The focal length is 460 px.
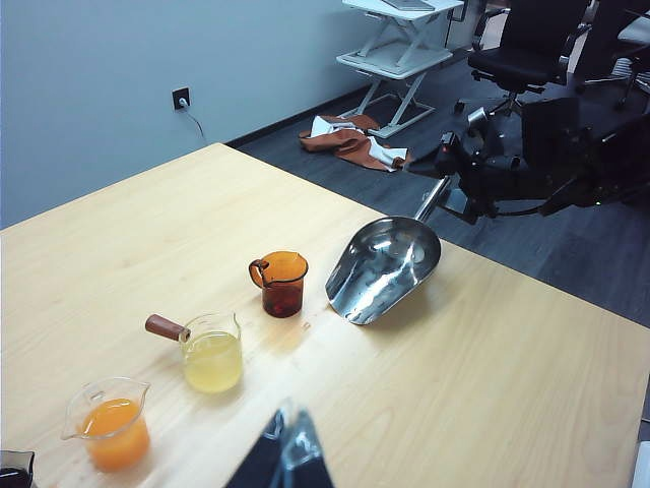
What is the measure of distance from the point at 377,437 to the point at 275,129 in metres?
2.62

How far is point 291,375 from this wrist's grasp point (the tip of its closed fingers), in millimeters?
418

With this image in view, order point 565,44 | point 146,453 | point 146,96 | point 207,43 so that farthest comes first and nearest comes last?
point 565,44 > point 207,43 > point 146,96 > point 146,453

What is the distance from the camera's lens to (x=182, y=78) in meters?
2.17

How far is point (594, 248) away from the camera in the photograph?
2.07m

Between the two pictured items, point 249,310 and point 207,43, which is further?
point 207,43

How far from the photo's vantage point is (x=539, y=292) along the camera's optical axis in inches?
25.12

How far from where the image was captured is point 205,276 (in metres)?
0.62

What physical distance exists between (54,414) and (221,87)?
221.2 centimetres

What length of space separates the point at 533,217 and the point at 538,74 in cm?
112.5

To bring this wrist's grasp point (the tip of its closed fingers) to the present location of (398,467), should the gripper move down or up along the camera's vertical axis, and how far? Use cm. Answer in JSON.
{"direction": "down", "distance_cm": 16.6}

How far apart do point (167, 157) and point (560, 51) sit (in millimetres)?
2387

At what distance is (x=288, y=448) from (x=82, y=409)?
19.4cm

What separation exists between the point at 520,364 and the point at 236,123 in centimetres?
234.9

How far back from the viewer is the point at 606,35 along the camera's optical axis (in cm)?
362.7

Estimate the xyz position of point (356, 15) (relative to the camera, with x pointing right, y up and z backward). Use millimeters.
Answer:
(154, 1517, -3064)

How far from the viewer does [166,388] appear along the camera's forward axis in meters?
0.47

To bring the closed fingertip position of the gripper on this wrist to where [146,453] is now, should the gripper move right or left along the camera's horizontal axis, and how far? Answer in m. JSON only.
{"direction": "left", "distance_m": 0.160}

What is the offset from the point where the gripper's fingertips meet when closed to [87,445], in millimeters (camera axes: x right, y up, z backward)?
(-195, -128, -289)

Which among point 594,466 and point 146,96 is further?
point 146,96

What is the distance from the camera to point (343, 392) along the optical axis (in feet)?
1.59

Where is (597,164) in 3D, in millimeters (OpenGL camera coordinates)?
(257, 79, -451)

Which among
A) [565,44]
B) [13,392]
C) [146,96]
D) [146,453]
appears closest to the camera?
[146,453]

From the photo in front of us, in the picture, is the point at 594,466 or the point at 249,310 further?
the point at 249,310

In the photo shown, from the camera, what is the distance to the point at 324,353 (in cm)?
52.6

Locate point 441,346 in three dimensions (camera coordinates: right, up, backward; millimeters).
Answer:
(128, -120, -548)

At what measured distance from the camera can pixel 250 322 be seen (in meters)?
0.56
